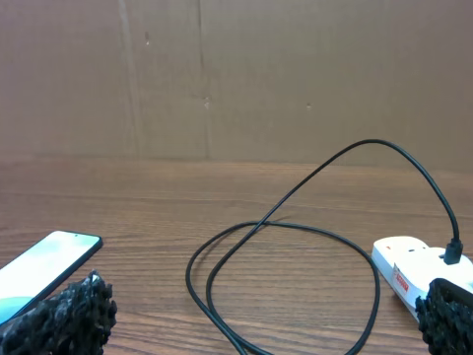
(1) Quick one: fingertip distance to the phone @ (29, 279) (centimetres)?
Solution: 36.3 centimeters
